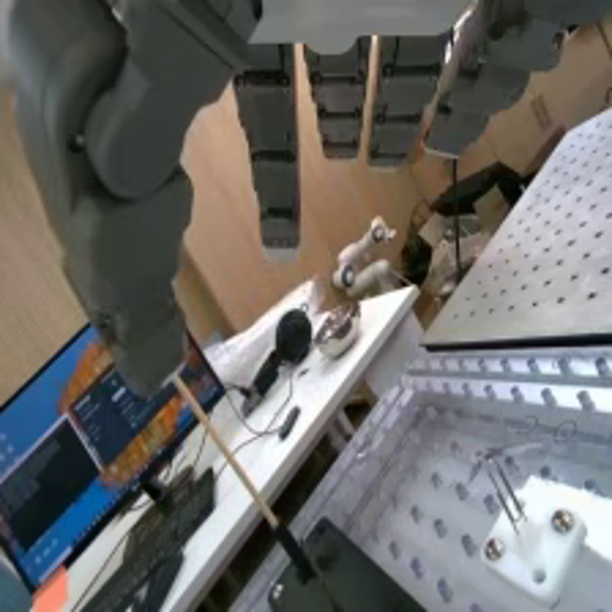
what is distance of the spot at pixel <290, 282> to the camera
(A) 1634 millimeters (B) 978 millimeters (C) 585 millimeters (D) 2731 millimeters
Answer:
(D)
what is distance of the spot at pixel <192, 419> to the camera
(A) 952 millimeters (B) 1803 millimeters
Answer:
(A)
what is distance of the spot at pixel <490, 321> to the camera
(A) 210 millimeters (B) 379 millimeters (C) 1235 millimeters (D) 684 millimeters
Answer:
(B)
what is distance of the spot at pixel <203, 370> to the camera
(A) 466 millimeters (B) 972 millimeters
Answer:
(B)
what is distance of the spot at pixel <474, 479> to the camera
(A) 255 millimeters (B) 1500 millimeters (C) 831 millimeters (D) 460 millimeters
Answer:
(A)
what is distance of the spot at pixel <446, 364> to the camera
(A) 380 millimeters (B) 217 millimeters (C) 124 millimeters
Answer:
(A)
